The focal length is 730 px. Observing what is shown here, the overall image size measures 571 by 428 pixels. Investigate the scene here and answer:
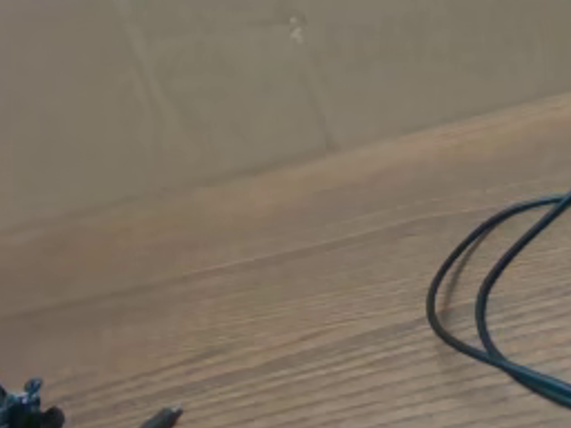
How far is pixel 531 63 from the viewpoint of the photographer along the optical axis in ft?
1.896

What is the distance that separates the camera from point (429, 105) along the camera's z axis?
2.033 feet

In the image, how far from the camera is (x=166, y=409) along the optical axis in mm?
425

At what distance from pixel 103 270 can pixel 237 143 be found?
0.534 ft

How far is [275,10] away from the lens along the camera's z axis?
61.1 cm

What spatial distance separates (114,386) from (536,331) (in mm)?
259

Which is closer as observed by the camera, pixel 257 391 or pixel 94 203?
pixel 257 391

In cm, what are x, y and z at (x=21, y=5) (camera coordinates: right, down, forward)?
(-23.1, -18.6, 66.7)

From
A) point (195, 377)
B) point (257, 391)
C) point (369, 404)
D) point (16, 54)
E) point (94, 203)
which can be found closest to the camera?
point (369, 404)

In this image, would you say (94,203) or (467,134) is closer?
(467,134)

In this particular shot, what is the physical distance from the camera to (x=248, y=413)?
401mm

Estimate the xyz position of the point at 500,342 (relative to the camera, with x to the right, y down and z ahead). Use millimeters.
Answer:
(112, 66, 369)

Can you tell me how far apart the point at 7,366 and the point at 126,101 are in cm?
25.8

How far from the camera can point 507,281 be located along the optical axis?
1.332 ft

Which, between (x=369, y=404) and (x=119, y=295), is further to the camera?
(x=119, y=295)

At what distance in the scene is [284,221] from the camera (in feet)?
1.902

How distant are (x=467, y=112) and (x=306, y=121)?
0.475 feet

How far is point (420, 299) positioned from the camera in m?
0.424

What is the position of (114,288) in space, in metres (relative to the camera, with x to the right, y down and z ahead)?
(-0.128, 0.056, 0.592)

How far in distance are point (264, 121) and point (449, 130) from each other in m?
0.169

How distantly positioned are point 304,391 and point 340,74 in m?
0.316

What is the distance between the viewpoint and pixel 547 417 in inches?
12.45

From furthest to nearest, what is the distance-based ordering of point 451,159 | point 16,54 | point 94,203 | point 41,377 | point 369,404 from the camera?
point 94,203
point 16,54
point 451,159
point 41,377
point 369,404
